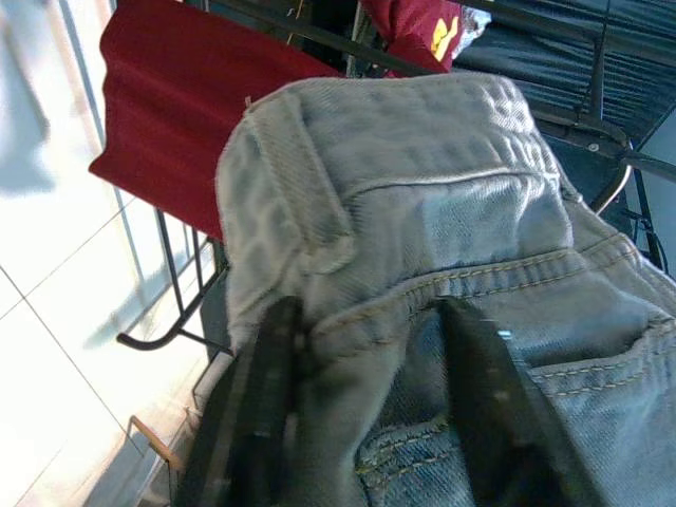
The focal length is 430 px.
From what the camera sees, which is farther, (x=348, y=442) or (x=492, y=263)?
(x=492, y=263)

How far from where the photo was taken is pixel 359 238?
11.2cm

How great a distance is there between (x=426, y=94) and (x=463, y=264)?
6.7 centimetres

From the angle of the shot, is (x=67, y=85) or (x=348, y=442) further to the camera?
(x=67, y=85)

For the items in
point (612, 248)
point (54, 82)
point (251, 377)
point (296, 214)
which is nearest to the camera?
point (251, 377)

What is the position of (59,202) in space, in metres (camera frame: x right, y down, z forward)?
(-0.536, -0.094, 0.812)

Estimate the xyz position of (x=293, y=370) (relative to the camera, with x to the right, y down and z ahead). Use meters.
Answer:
(-0.010, 0.024, 0.087)

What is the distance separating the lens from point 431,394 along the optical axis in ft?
0.321

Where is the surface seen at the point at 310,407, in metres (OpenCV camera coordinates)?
(-0.007, 0.033, 0.091)

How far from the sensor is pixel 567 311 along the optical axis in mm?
125

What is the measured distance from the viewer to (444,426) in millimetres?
92

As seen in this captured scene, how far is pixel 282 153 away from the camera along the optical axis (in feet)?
0.405

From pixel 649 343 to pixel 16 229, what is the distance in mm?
923

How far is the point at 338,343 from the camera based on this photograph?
9.8 centimetres

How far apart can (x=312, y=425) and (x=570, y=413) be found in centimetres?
6.9

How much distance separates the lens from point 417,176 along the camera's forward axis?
0.414ft

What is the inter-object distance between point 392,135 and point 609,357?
3.62 inches

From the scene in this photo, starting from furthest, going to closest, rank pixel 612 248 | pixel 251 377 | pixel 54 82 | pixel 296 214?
pixel 54 82
pixel 612 248
pixel 296 214
pixel 251 377

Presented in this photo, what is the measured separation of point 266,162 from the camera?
125 mm

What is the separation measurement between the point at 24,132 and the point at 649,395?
87.3 centimetres

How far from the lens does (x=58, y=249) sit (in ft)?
2.761

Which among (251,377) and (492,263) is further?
(492,263)

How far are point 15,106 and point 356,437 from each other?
2.696 ft
